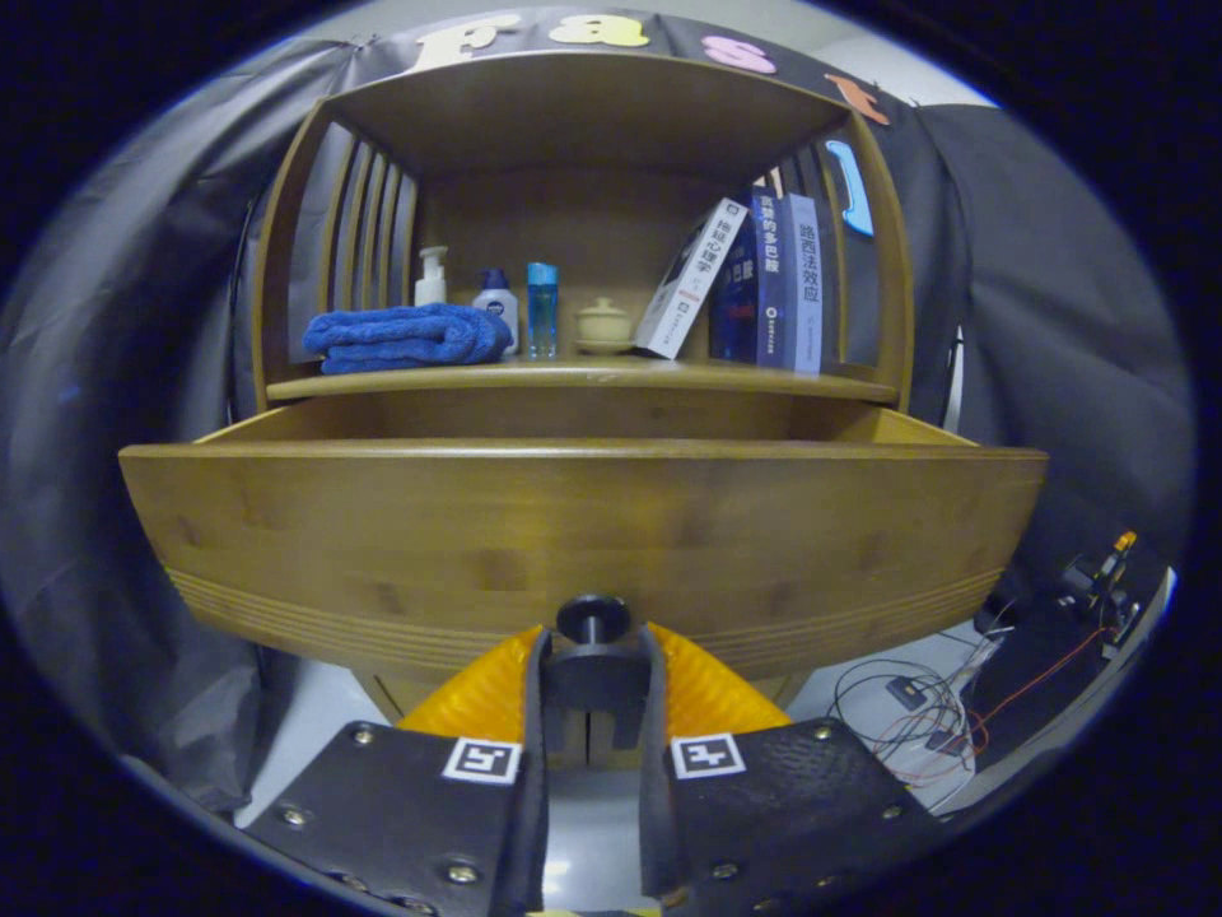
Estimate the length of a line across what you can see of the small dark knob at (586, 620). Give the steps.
True size: about 2.7 cm
Endpoints: (556, 620), (629, 620)
Apparent size = 629 - 556 = 73 px
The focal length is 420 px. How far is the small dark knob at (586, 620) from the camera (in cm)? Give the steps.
Depth = focal length * true size / apparent size = 420 * 2.7 / 73 = 15.5 cm
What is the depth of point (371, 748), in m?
0.057
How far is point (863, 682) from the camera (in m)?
0.563
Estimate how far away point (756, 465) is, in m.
0.137
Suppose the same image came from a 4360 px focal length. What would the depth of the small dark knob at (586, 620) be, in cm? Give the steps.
Depth = focal length * true size / apparent size = 4360 * 2.7 / 73 = 161.3 cm
